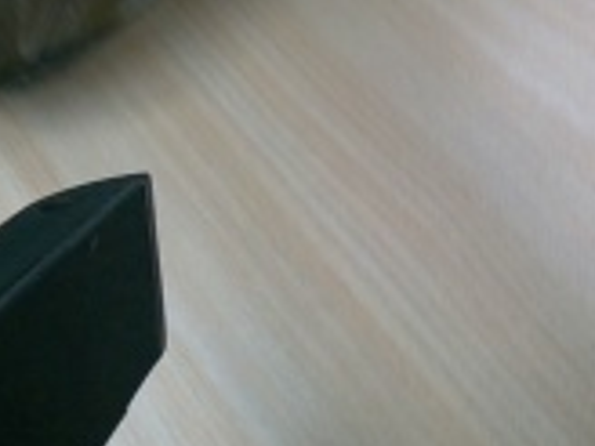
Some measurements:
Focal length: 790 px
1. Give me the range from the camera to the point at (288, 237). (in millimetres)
approximately 145 millimetres
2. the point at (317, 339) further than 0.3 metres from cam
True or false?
false
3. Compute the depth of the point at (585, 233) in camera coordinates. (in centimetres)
approximately 13.4 centimetres
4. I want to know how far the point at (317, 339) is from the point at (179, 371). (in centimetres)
approximately 2.3 centimetres
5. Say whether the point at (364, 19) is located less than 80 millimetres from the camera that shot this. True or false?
false
